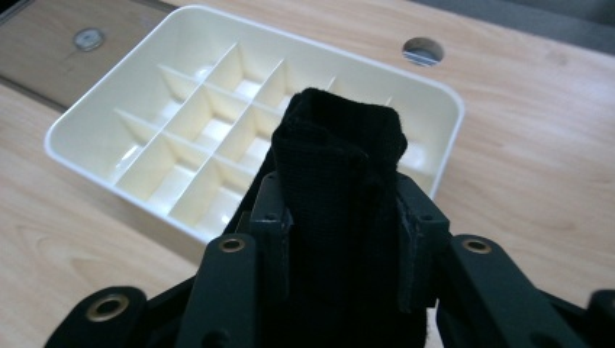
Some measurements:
Depth comparison of the point at (356,63) and the point at (573,29): the farther is the point at (573,29).
From the lens, the point at (493,205) is about 291 millimeters away.
The camera is separated from the white divided tray seen at (79,154) by 273 millimeters.
The white divided tray seen at (79,154) lies at a distance from the point at (562,60) of about 526 millimeters.
The point at (591,289) has a depth from the camera of 255 millimeters.
The distance of the point at (356,63) from the point at (591,289) is about 270 millimeters.
